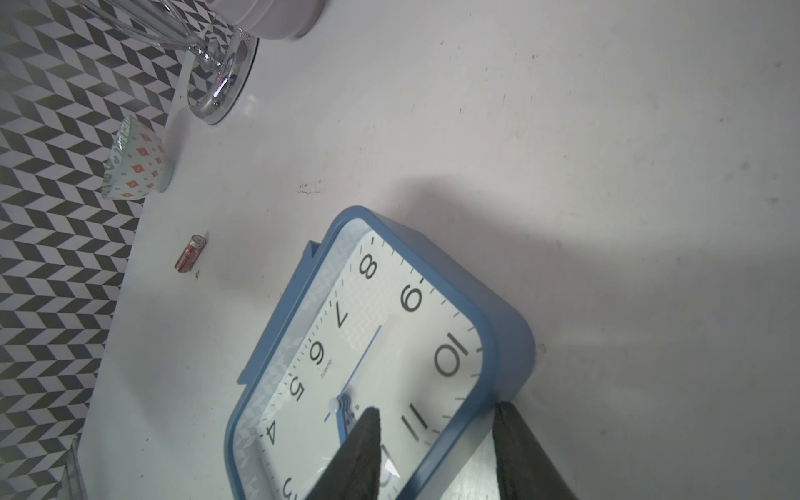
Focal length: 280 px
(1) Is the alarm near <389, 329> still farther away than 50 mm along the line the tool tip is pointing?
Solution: no
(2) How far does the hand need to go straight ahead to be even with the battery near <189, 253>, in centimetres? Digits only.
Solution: 20
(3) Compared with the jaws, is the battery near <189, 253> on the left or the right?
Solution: left
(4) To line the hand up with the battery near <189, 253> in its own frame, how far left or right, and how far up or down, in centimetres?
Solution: left 24; down 4
